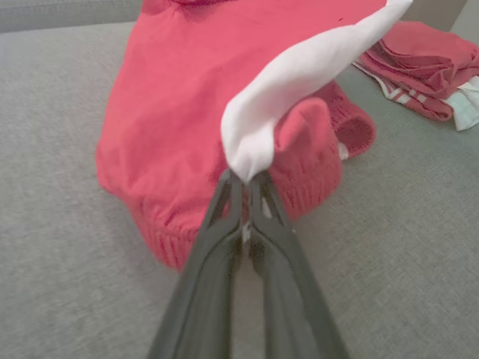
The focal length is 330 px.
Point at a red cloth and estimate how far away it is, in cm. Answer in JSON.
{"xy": [421, 56], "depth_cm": 29.4}
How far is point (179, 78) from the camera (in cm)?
19.6
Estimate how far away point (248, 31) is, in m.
0.245
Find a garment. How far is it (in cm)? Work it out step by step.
Location: (212, 34)
Edge pixels: (125, 52), (368, 117)
Apparent size = sqrt((368 - 125)**2 + (117 - 52)**2) = 252 px
Actual size ~ 17.1 cm
Distance = focal length * actual size / apparent size = 330 * 17.1 / 252 = 22.4 cm
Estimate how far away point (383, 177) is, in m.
0.214
